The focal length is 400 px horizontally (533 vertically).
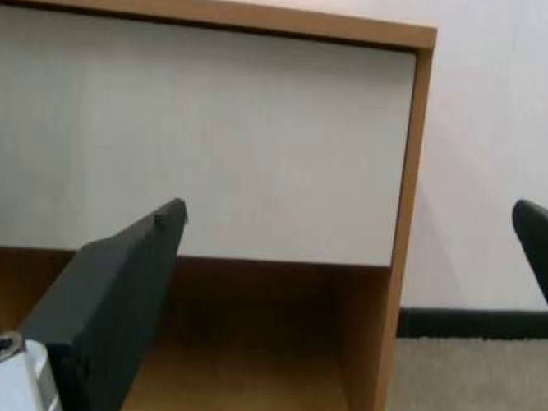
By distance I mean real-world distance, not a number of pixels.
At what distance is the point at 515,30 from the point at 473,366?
43.8 centimetres

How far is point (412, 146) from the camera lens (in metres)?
0.326

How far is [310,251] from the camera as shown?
13.76 inches

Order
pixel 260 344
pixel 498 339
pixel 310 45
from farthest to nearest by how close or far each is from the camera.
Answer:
pixel 498 339 → pixel 260 344 → pixel 310 45

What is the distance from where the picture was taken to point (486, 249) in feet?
2.288

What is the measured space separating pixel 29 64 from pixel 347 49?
0.232 m

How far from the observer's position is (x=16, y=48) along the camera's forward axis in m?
0.302

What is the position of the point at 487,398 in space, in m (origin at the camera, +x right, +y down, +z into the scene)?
(0.358, 0.242, 0.636)

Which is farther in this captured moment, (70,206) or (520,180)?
(520,180)

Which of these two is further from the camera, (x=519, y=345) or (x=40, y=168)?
(x=519, y=345)

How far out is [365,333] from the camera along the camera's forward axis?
44.9 cm

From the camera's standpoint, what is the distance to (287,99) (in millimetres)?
309

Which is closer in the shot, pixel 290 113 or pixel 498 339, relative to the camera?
pixel 290 113

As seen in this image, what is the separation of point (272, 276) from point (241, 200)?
0.376m

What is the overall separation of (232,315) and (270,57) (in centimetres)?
43.7

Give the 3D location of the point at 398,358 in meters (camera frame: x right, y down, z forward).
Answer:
(0.226, 0.208, 0.707)

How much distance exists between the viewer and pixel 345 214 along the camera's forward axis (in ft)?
1.113

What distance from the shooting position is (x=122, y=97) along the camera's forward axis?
31.1cm

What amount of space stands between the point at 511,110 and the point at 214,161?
1.795ft

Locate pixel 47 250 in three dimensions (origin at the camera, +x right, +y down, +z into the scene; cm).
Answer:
(-18.9, 2.8, 35.4)

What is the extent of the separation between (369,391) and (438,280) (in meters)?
0.356

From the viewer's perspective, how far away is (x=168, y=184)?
0.332 m

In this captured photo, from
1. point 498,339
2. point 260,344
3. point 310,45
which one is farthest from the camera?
point 498,339
